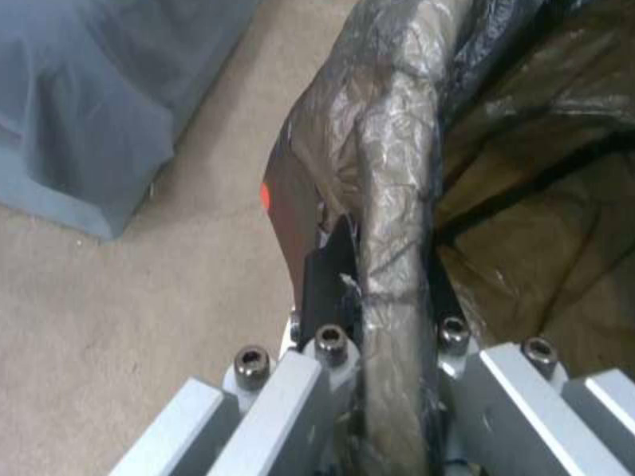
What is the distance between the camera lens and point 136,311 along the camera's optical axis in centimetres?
59.5

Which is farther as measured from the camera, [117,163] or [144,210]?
[144,210]

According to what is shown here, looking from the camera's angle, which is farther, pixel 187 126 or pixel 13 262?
pixel 187 126

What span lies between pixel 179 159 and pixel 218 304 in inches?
10.47

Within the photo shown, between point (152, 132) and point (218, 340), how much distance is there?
240 mm

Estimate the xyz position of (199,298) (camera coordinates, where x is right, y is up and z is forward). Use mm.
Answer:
(-185, -72, 609)

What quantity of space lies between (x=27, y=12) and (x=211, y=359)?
1.267 ft

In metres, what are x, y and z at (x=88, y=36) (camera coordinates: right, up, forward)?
(-0.266, 0.176, 0.449)

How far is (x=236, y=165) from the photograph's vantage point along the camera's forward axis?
749 mm

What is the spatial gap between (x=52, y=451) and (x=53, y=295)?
19.1 centimetres

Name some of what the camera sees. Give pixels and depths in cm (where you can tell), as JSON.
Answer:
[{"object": "sofa", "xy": [75, 72], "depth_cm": 43.9}, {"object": "trash bin", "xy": [395, 176]}]

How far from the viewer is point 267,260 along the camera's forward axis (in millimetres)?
645

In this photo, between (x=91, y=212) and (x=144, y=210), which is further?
(x=144, y=210)

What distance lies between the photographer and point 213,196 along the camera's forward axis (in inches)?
27.93

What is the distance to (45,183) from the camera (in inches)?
18.50

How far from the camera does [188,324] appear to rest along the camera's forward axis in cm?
58.6

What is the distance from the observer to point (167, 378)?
1.788ft

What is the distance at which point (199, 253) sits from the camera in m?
0.649
